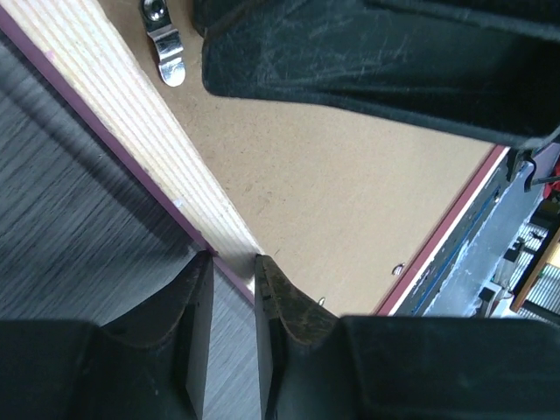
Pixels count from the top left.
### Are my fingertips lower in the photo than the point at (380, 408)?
no

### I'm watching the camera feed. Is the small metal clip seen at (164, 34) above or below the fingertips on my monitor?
above

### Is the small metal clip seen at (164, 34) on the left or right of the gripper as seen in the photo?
left

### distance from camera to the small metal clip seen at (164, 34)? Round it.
about 10 centimetres

